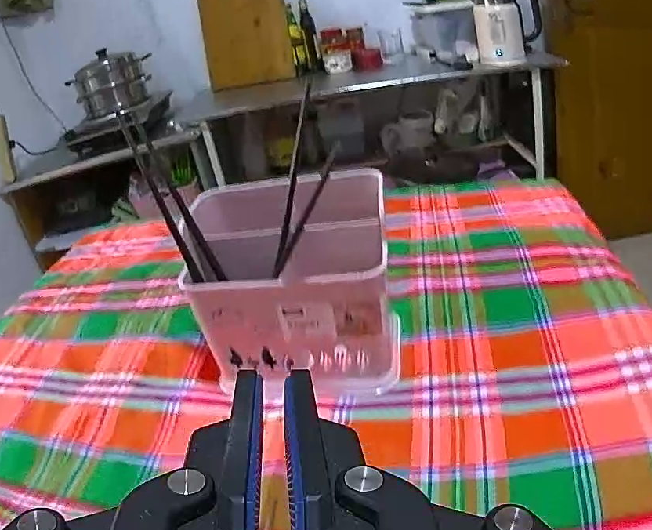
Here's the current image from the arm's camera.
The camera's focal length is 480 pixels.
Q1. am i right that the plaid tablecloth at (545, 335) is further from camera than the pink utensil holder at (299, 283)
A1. yes

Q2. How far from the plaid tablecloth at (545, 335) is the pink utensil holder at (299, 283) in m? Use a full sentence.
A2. The direct distance between the pink utensil holder at (299, 283) and the plaid tablecloth at (545, 335) works out to 0.21 m.

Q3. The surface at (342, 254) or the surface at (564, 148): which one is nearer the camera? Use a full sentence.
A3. Weighing the surface at (342, 254) against the surface at (564, 148) for camera distance, the nearer is the surface at (342, 254).

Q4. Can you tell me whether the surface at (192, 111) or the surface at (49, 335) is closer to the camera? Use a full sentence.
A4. Checking the surface at (192, 111) against the surface at (49, 335), the one with less depth is the surface at (49, 335).

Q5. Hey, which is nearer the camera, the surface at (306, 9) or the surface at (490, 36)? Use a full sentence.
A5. Of the surface at (306, 9) and the surface at (490, 36), the one in front from the camera's view is the surface at (490, 36).

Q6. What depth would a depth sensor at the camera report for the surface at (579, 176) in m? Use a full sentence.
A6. From the lens, the surface at (579, 176) is about 1.51 m away.

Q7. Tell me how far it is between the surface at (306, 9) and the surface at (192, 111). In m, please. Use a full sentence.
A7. The distance of the surface at (306, 9) from the surface at (192, 111) is about 0.56 m.

